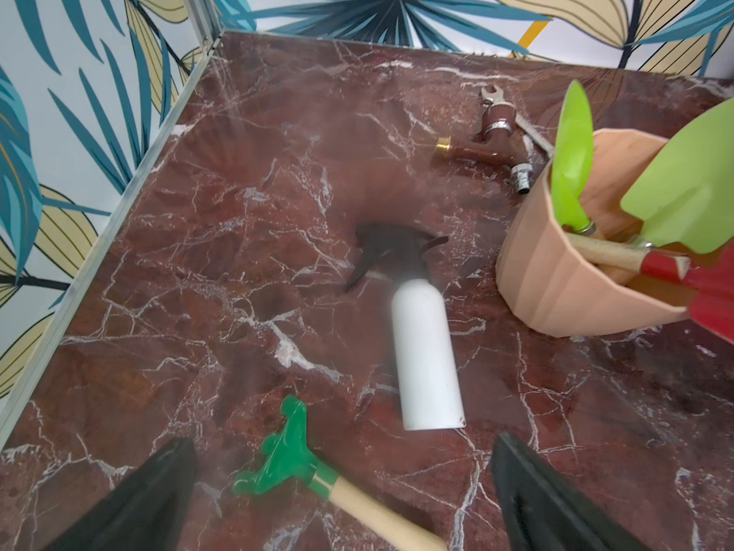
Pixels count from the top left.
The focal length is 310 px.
Judging by the camera image, is 'the gripper is not to the right of the narrow lime-green trowel' true or false? true
Suppose the dark green rake slid a tiny bit right within the picture. Would its on-screen distance from the white spray bottle located at x=424, y=349 grow? no
Would swinging the camera left bring the narrow lime-green trowel closer to the middle of the image? no
If the gripper shifted slightly left, as seen from its camera, would its distance to the dark green rake become smaller or larger? smaller
Suppose the gripper grabbed at its current spot and missed the white spray bottle located at x=424, y=349; from the camera's view, was the white spray bottle located at x=424, y=349 to the right or left of the miss? right
